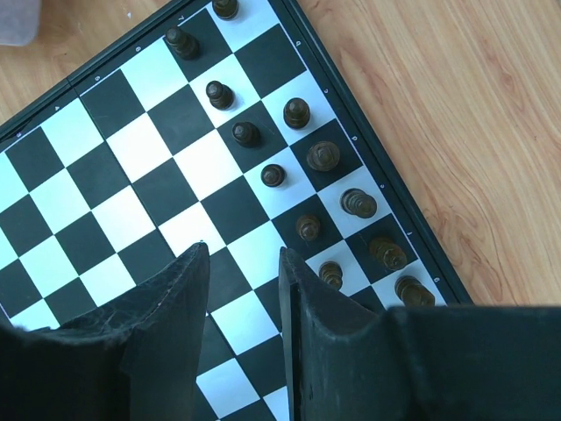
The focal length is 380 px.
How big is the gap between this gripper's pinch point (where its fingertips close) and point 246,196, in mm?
108

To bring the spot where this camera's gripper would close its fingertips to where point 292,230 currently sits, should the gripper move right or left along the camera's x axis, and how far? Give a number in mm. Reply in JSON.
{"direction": "right", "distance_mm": 23}

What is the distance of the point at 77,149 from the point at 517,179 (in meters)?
0.304

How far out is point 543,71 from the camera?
0.832 feet

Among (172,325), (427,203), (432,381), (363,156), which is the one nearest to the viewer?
(432,381)

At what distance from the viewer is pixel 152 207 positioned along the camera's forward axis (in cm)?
25.8

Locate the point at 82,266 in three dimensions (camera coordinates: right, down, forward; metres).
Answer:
(-0.145, 0.041, 0.266)

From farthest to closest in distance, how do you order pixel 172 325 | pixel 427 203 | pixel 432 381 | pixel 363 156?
pixel 427 203 > pixel 363 156 > pixel 172 325 > pixel 432 381

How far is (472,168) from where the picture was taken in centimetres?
26.3

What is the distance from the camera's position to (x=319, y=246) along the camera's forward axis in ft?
0.832

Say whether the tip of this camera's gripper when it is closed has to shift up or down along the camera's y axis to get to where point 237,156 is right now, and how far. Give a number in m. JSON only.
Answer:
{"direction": "up", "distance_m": 0.053}

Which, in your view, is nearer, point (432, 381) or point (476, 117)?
point (432, 381)

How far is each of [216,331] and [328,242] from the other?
0.332 ft

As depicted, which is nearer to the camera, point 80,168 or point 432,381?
point 432,381

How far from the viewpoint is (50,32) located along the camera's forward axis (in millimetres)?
271

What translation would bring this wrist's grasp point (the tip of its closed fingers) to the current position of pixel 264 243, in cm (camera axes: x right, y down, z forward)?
(0.4, 0.5, 10.7)

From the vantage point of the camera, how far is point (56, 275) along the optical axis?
0.268 metres

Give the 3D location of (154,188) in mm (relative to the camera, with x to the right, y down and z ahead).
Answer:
(-88, -16, 256)

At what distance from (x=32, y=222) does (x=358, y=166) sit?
0.236 m

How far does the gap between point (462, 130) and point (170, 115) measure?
0.198 m

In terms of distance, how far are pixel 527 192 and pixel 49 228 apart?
0.337 meters

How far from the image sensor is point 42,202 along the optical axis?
0.263m

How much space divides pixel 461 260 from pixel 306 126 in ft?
0.471

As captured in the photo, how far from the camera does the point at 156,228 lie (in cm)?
25.9

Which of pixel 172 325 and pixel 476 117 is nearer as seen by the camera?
pixel 172 325

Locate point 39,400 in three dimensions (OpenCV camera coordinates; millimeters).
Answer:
(-27, 21, 40)

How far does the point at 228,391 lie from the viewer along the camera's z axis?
0.269 metres
